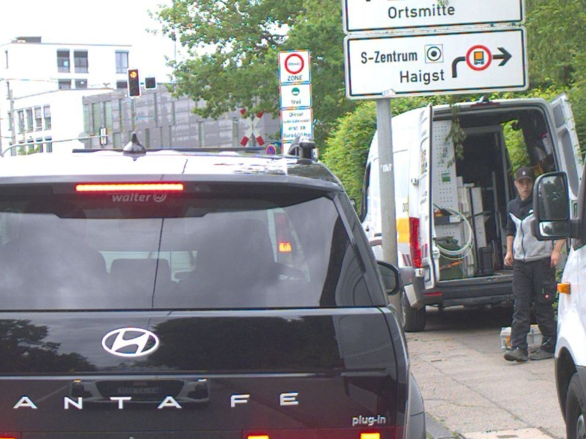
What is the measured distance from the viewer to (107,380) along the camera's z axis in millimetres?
5884

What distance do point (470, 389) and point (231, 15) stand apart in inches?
1827

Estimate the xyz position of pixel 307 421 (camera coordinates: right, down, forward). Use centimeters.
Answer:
(4, 59, 606)

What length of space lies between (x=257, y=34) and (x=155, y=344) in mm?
57741

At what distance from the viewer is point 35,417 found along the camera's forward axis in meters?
5.94

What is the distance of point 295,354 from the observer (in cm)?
605

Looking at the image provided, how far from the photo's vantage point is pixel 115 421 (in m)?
5.99

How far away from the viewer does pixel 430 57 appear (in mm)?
22982

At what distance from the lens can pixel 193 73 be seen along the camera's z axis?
211 feet

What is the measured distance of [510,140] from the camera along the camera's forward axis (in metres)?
25.8

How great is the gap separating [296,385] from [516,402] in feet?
32.3

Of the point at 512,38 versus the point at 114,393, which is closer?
the point at 114,393

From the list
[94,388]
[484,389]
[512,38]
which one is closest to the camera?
[94,388]

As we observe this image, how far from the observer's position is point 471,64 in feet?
75.2

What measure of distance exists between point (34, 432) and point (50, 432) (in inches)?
2.1

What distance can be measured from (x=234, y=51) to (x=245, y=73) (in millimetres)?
2231

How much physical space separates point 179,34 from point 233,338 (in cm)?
5731

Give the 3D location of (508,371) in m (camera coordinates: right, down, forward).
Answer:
(1.94, 1.36, 18.67)

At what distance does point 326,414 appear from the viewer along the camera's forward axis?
601 centimetres

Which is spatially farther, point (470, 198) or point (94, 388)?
point (470, 198)

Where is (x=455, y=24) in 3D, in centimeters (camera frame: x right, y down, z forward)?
(180, -215, 2295)

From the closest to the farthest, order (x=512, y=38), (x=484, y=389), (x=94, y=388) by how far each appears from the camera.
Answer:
(x=94, y=388), (x=484, y=389), (x=512, y=38)
